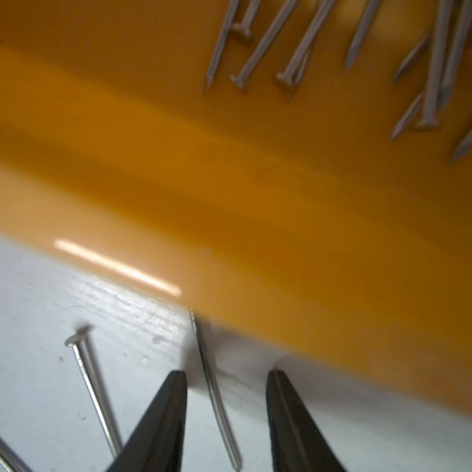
The lateral move that lines the hand up with the thin grey steel nail at (x=78, y=341) is 5 cm left.
The estimated depth of the thin grey steel nail at (x=78, y=341) from the camera is 10 cm.
In the gripper's camera frame, the direction toward the thin grey steel nail at (x=78, y=341) is up.
